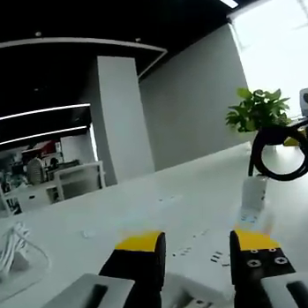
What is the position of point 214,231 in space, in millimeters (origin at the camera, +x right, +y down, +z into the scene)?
(82, 113, 243)

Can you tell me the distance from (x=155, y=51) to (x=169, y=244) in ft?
11.257

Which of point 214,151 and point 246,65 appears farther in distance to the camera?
point 214,151

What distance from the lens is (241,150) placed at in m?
1.103

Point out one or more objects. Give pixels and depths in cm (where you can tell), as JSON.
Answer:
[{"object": "small white block", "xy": [253, 197]}, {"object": "potted plant", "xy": [258, 110], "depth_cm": 78.3}, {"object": "white power strip", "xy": [199, 263], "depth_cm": 18.6}]

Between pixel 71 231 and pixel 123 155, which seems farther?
pixel 123 155

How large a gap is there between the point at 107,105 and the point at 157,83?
1.256m

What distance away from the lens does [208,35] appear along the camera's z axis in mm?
2393

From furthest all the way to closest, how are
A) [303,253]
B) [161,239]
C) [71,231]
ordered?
[71,231] → [303,253] → [161,239]

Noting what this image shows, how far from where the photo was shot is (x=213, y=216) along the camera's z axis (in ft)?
1.007

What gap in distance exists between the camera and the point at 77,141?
5.302 meters

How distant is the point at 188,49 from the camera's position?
2.747m

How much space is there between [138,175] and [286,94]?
246.2 centimetres

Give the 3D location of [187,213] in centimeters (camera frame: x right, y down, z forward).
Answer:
(6.4, 12.0, 36.0)

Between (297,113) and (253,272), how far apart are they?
243.3cm

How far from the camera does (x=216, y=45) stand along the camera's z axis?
2.325 m

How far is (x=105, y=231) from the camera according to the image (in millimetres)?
357

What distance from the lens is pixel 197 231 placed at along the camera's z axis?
27.0cm
